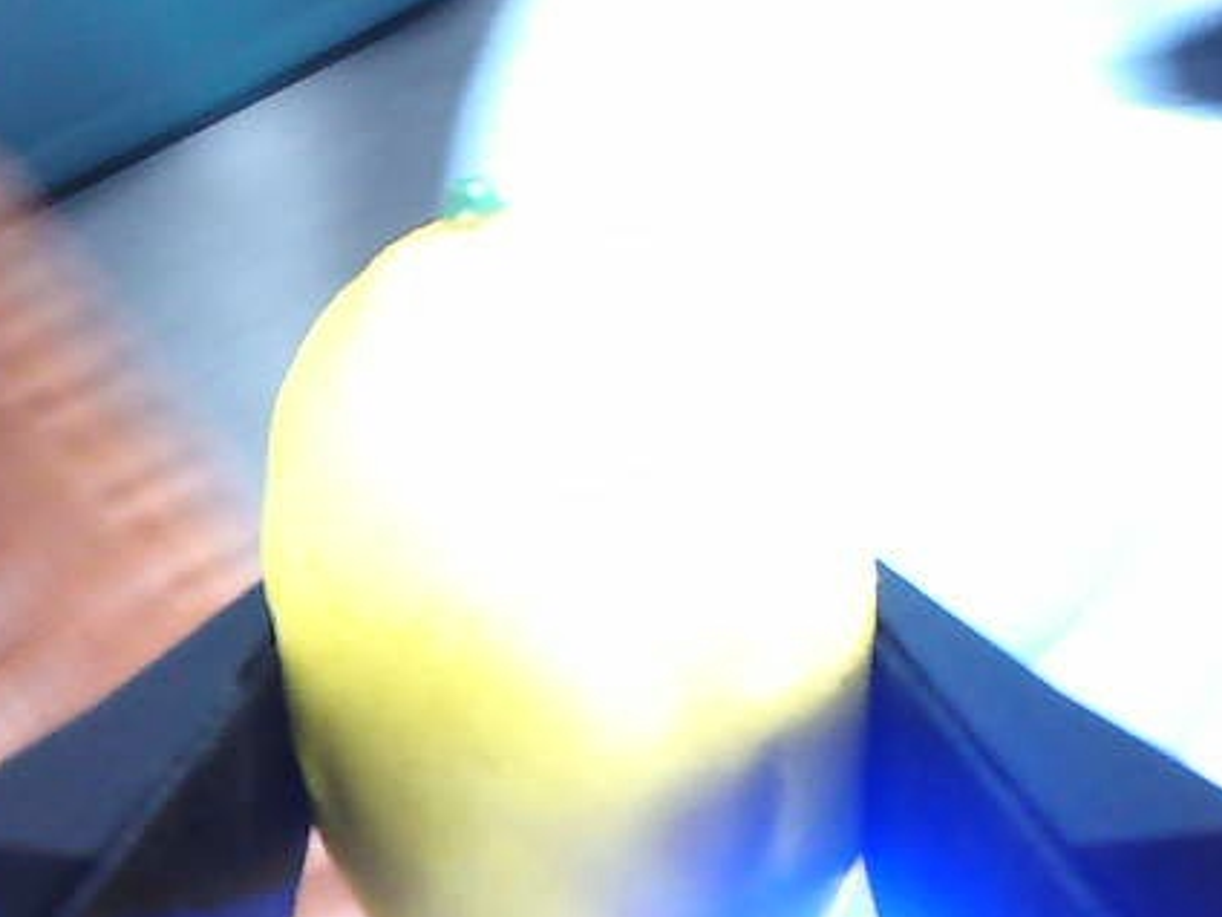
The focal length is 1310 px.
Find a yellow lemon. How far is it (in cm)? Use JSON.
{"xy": [569, 575], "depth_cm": 9.5}
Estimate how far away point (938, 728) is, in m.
0.10
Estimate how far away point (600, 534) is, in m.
0.10
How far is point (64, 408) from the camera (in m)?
0.25
